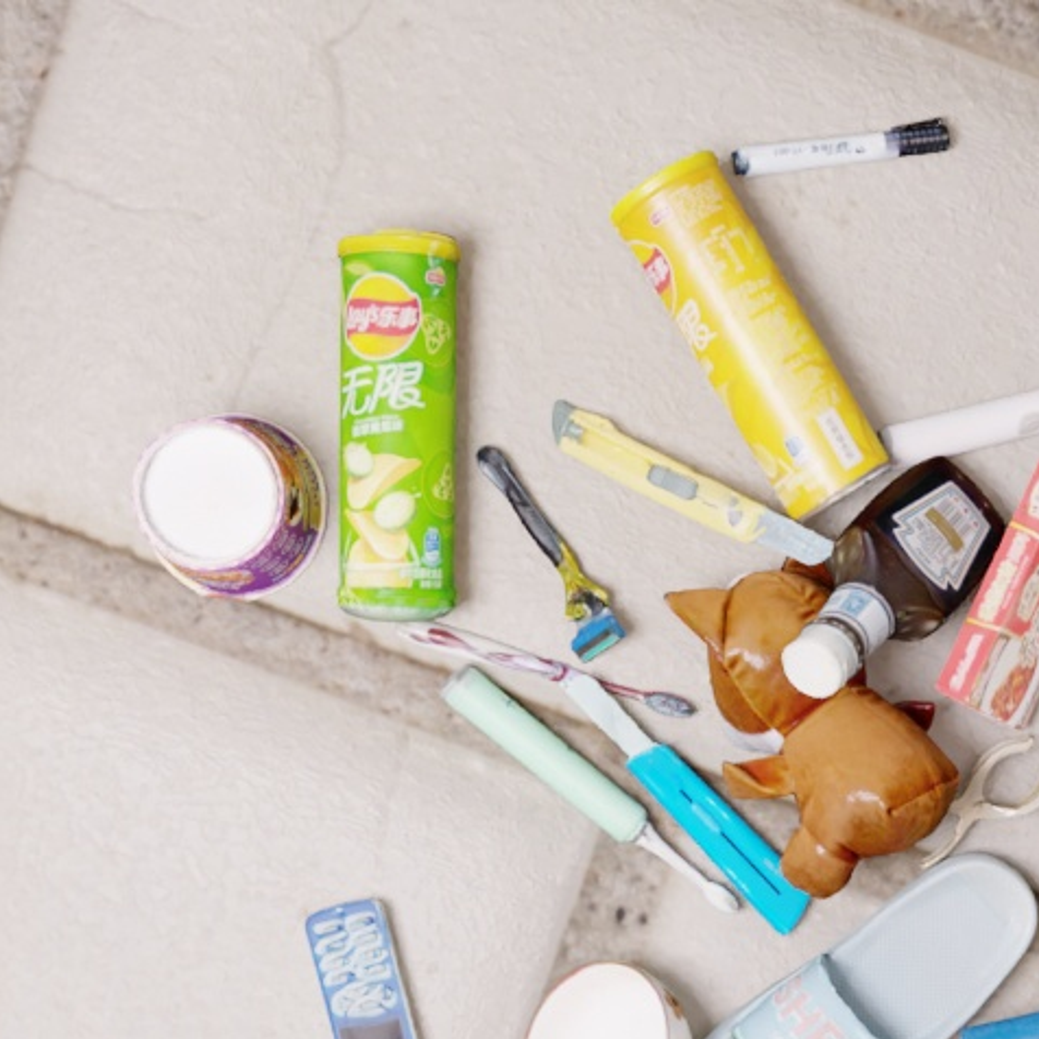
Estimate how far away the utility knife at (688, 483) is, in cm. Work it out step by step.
Opposite edges: (551, 415), (824, 563)
Actual size parallel to the image plane ≈ 18.4 cm
Size in pixels = √((824 − 551)² + (563 − 415)²) = 311 px
Focal length ≈ 2000 px
Depth = focal length × actual size / size in pixels = 2000 × 18.4 / 311 = 118.3 cm
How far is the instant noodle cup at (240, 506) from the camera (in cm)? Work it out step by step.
Opposite edges: (134, 506), (325, 506)
Actual size parallel to the image plane ≈ 11.0 cm
Size in pixels = 325 − 134 = 191 px
Depth = focal length × actual size / size in pixels = 2000 × 11.0 / 191 = 115.2 cm
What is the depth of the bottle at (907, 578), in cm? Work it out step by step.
Opposite edges: (788, 682), (982, 490)
Actual size parallel to the image plane ≈ 15.5 cm
Size in pixels = √((982 − 788)² + (682 − 490)²) = 273 px
Depth = focal length × actual size / size in pixels = 2000 × 15.5 / 273 = 113.6 cm
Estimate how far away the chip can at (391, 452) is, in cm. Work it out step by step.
Opposite edges: (401, 231), (396, 624)
Actual size parallel to the image plane ≈ 22.9 cm
Size in pixels = √((401 − 396)² + (624 − 231)²) = 393 px
Depth = focal length × actual size / size in pixels = 2000 × 22.9 / 393 = 116.5 cm
